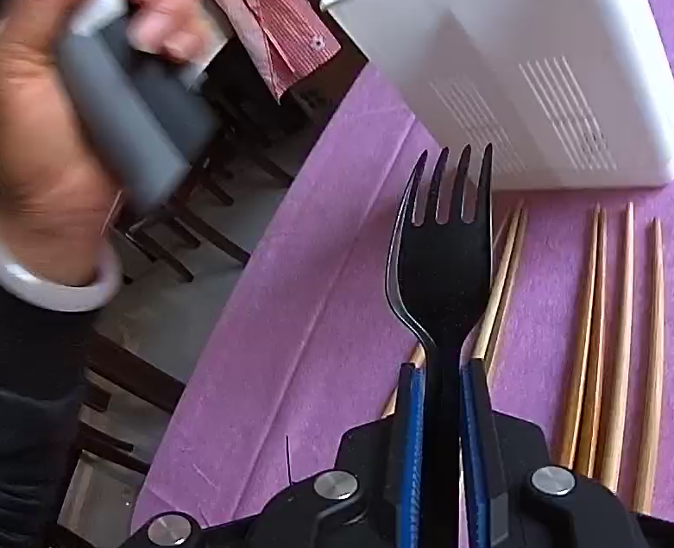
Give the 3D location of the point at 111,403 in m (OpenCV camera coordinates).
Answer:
(-1.010, 0.565, 2.156)

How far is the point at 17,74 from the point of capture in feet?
0.474

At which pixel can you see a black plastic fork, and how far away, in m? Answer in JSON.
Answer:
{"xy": [444, 255], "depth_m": 0.146}

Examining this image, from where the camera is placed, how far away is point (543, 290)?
0.851 ft

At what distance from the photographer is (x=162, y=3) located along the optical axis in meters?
0.156

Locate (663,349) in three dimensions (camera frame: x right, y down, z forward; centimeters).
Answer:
(14.0, 3.4, 19.8)

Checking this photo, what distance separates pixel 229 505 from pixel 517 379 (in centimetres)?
20.7

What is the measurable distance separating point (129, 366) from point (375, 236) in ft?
4.583

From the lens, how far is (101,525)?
68.38 inches

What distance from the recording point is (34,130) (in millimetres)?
153

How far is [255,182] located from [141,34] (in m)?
2.265

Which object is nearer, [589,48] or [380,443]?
[380,443]

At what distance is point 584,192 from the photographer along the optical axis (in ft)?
0.900

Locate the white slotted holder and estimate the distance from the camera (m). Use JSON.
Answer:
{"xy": [524, 47], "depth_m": 0.205}

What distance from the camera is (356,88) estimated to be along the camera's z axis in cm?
54.3

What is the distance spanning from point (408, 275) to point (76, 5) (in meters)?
0.139

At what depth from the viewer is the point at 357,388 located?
308mm

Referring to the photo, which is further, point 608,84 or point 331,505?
point 608,84

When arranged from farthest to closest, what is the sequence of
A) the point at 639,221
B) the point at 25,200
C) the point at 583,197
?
the point at 583,197
the point at 639,221
the point at 25,200
